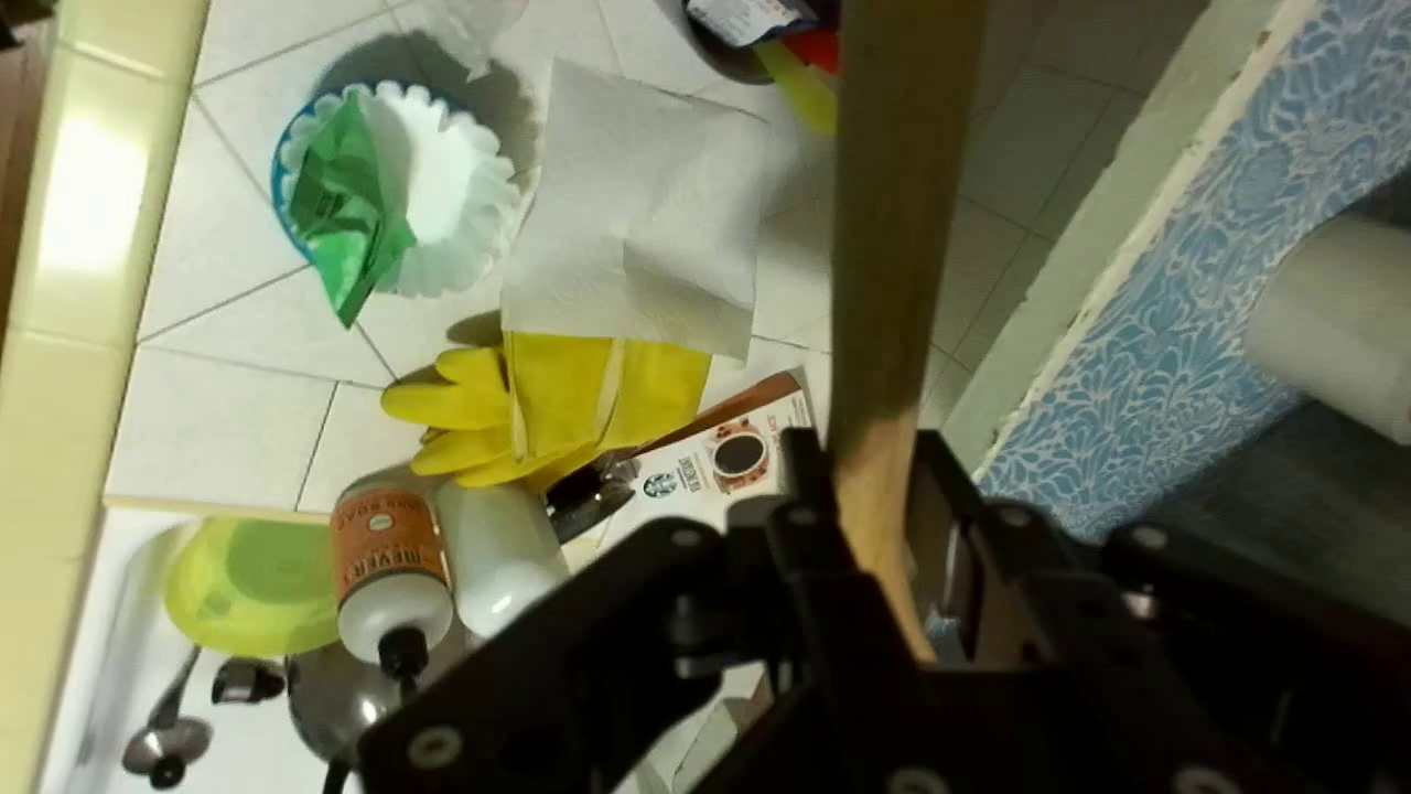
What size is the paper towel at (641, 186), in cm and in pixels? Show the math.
True span: about 15.9 cm
Edges: (623, 336), (653, 88)
Apparent span = sqrt((653 - 623)^2 + (336 - 88)^2) = 250 px
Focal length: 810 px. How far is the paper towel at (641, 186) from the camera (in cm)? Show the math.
Distance = focal length * true span / apparent span = 810 * 15.9 / 250 = 51.5 cm
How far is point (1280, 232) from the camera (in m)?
0.247
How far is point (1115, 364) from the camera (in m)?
0.246
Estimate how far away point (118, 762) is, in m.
0.815
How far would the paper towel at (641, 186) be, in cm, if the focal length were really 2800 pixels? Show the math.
Distance = focal length * true span / apparent span = 2800 * 15.9 / 250 = 178.1 cm
